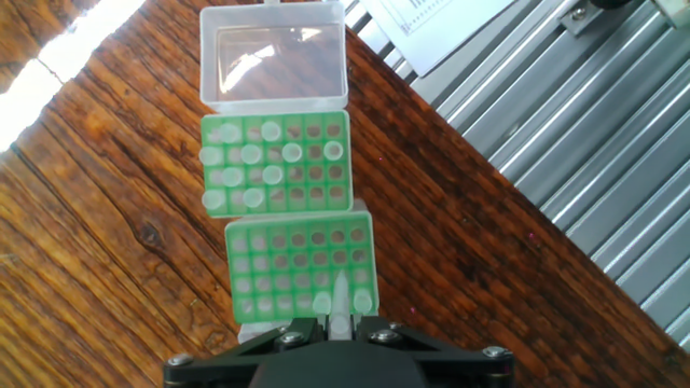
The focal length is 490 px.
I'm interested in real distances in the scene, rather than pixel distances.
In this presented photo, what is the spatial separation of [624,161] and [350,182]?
1.077ft

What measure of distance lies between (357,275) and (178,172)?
0.255 m

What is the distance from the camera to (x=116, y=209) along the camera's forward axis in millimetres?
549

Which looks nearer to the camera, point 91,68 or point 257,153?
point 257,153

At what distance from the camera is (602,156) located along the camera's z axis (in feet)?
1.763

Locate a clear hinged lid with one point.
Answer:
(273, 54)

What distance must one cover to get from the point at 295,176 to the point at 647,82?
1.323ft

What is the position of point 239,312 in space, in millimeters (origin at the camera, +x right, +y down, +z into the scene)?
(-93, 104, 417)

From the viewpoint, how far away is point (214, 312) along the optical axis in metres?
0.554

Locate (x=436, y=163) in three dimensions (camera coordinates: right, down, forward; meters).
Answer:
(0.096, -0.030, 0.538)

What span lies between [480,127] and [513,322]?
22.1 cm

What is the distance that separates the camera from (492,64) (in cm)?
53.2

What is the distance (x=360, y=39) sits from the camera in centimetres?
53.2

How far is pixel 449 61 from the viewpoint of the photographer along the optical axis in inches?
20.97

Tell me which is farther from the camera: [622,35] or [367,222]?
[622,35]

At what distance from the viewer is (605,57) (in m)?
0.530

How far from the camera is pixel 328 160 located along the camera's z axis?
40.4 cm

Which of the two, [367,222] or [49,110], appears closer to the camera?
[367,222]
